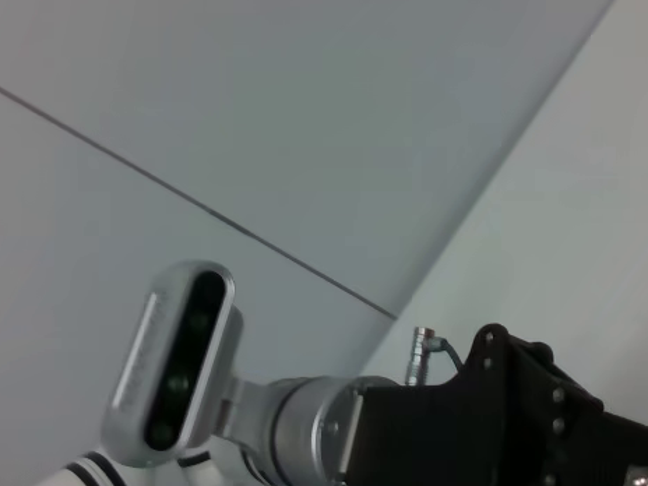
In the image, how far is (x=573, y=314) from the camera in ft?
1.960

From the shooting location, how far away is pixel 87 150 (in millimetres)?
710

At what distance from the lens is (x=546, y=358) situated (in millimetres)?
322

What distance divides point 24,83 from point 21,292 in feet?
0.584

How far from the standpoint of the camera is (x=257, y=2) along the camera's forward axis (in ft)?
2.340

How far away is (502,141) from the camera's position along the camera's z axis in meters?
0.815

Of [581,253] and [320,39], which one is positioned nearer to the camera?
[581,253]

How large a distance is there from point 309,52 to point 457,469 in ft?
1.629

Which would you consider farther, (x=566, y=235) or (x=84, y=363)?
(x=84, y=363)

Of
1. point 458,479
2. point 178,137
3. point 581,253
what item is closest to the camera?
point 458,479

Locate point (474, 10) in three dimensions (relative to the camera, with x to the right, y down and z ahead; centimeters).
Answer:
(13.7, -21.3, 76.8)

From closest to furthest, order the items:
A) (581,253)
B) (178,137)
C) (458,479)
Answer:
(458,479), (581,253), (178,137)

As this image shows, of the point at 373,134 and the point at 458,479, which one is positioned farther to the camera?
the point at 373,134

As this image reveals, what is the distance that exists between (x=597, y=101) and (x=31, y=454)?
0.586 meters

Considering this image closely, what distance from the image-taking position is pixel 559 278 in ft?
2.071

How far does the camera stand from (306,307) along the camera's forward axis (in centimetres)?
80.9

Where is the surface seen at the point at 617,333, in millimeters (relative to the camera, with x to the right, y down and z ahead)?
(190, 58, 550)

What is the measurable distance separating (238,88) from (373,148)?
0.139 metres

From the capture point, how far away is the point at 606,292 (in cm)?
57.9

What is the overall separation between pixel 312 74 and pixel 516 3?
0.671 feet

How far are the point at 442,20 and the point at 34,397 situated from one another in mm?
497

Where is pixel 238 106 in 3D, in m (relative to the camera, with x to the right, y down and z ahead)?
(-0.075, -0.119, 0.735)

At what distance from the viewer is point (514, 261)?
69.1cm
